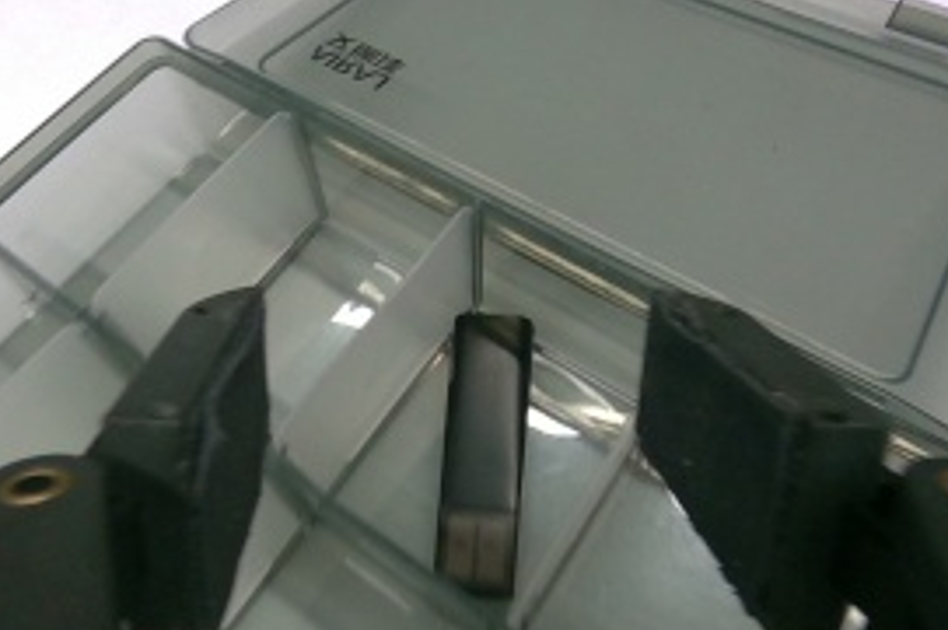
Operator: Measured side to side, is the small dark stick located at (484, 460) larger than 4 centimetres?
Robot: No
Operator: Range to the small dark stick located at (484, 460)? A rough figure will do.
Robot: About 0.16 metres from the camera.
